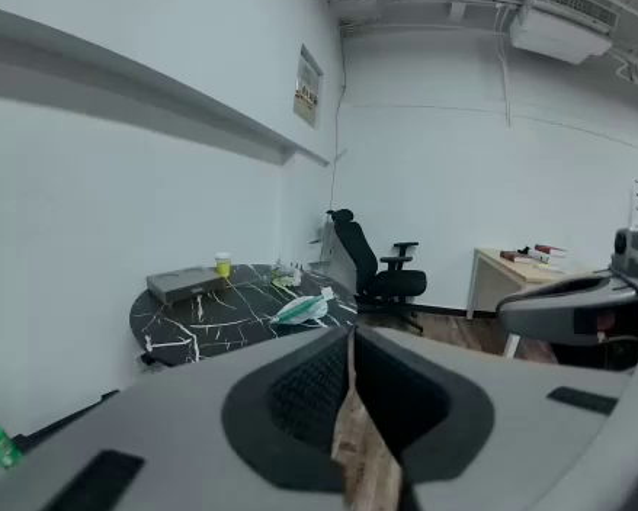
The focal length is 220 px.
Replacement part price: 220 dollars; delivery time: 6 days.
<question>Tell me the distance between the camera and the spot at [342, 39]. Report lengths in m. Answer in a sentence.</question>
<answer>The distance between the camera and the spot at [342, 39] comes out to 1.74 m.</answer>
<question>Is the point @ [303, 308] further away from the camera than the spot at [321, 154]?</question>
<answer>No.</answer>
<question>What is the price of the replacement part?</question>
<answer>The replacement part costs 220 dollars.</answer>
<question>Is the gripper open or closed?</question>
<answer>Open</answer>
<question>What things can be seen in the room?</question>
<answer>Tables, office chair, cup, box, books, plastic packaging</answer>
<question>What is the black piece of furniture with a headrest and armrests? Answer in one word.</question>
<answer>Chair</answer>
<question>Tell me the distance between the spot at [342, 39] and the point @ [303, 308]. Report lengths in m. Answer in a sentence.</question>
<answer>Going straight from the spot at [342, 39] to the point @ [303, 308] covers 2.79 m.</answer>
